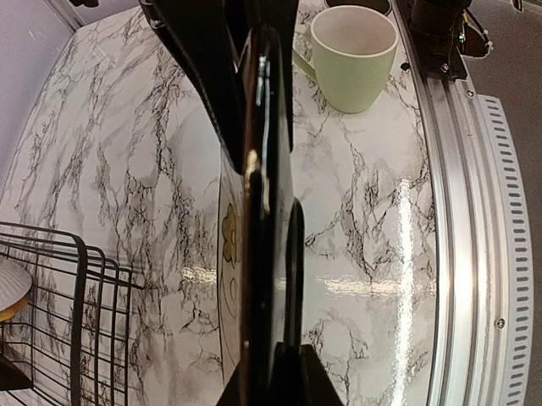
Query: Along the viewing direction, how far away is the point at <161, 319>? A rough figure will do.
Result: ~11 inches
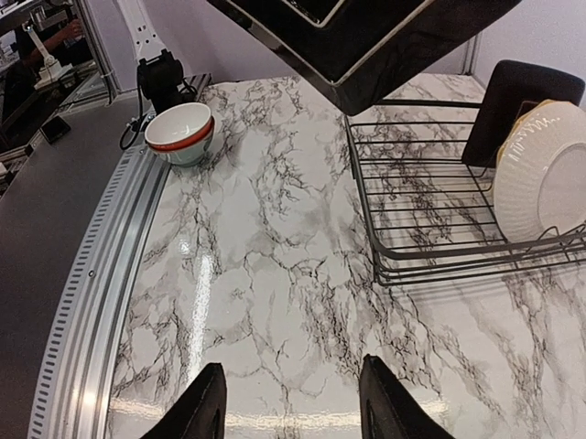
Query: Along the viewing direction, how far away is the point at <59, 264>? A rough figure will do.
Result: ~16 inches
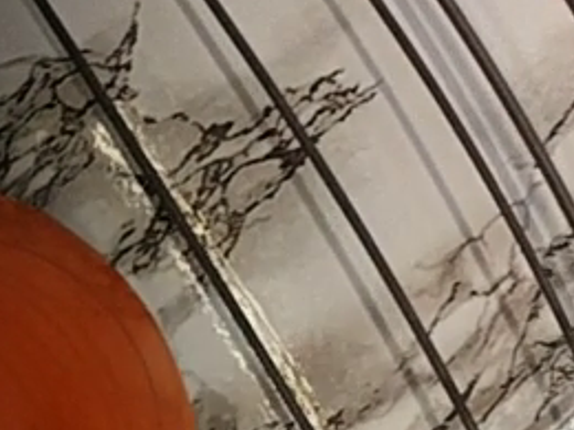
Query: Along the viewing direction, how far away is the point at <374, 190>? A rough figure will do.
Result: ~7 inches
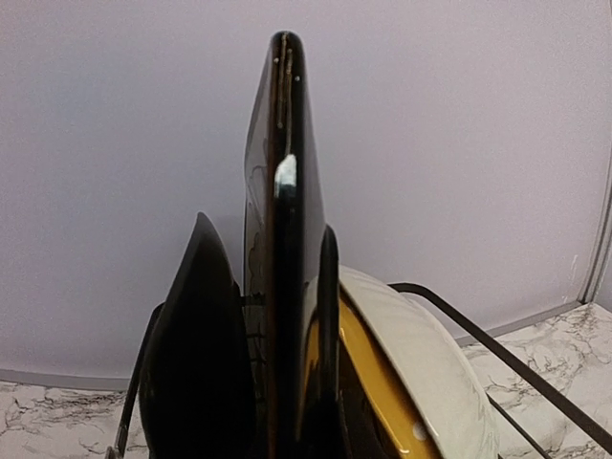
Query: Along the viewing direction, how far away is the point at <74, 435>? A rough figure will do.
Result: ~8 inches
